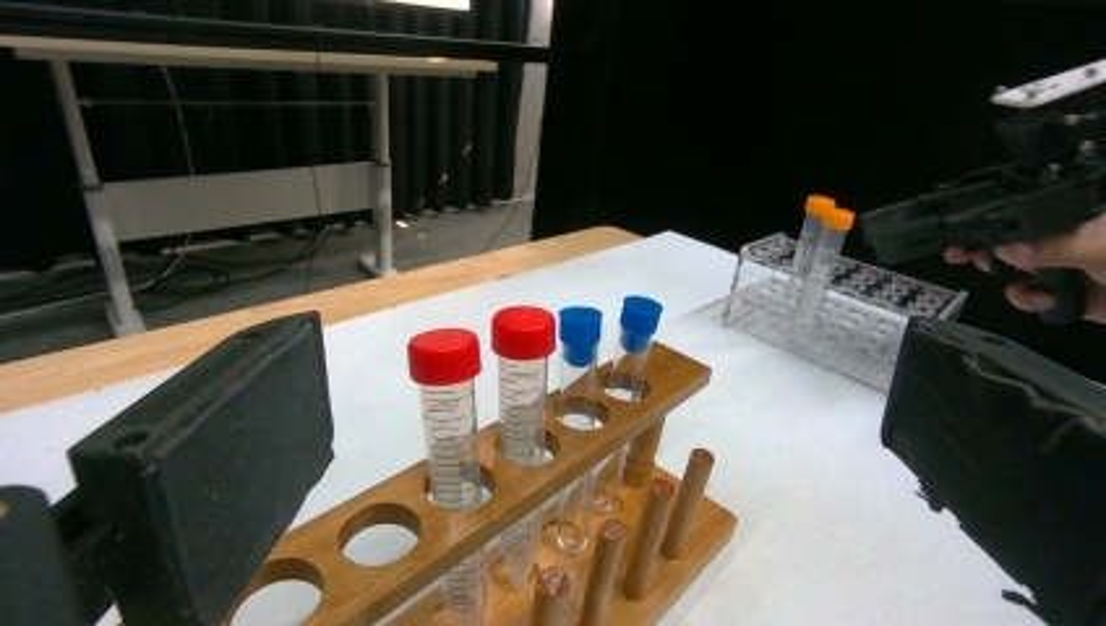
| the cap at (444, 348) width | 0.020 m |
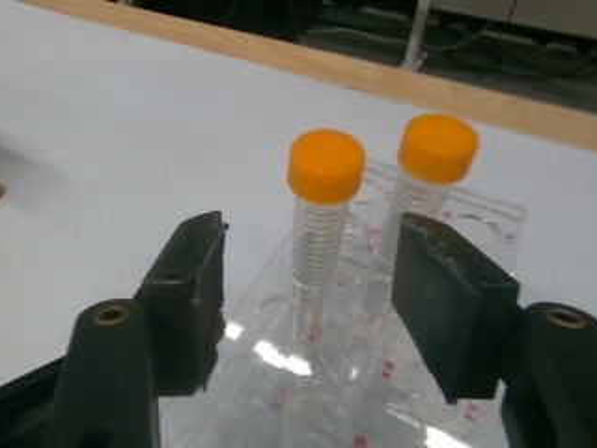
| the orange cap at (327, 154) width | 0.019 m |
